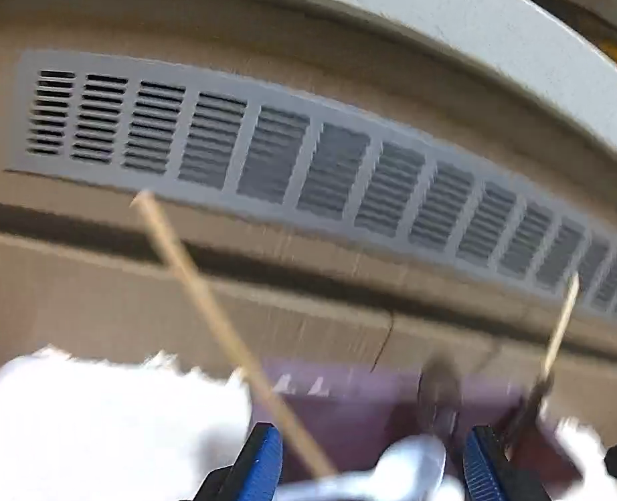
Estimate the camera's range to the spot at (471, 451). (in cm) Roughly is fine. Around 9 centimeters.
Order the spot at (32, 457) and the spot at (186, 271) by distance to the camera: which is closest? The spot at (186, 271).
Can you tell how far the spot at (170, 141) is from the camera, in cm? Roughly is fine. Around 23 centimeters.
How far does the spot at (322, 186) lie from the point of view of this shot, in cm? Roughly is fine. Around 24 centimeters.
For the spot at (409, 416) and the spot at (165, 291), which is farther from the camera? The spot at (165, 291).
